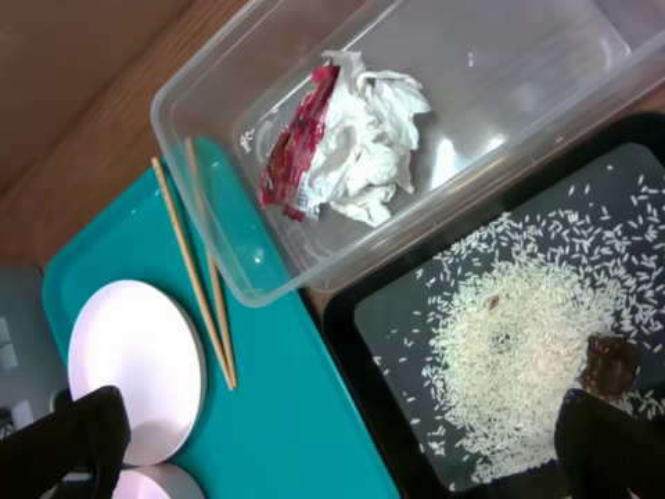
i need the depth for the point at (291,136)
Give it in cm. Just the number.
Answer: 36.0
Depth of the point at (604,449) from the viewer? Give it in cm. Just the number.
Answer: 7.7
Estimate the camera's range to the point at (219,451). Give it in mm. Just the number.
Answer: 433
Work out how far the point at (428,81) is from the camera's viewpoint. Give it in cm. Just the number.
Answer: 35.5
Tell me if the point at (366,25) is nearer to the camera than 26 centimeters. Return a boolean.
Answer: false
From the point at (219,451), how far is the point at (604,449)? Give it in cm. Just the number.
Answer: 41.9
